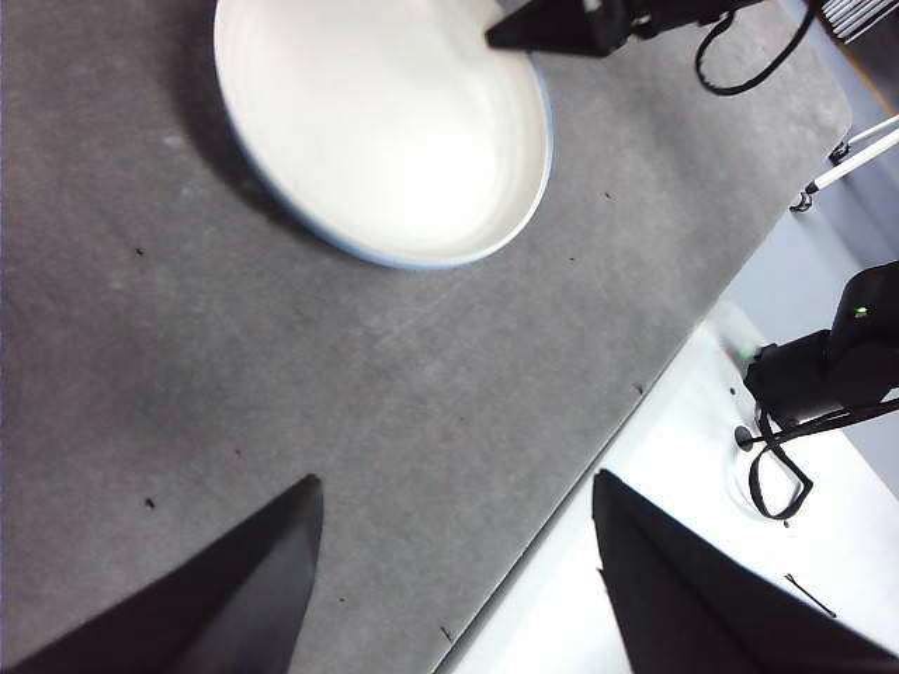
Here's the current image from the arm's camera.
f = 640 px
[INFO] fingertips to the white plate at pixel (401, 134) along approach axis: 31.4 cm
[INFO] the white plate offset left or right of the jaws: 3.8 cm to the left
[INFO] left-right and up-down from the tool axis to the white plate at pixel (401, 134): 3.8 cm to the left, 5.1 cm up
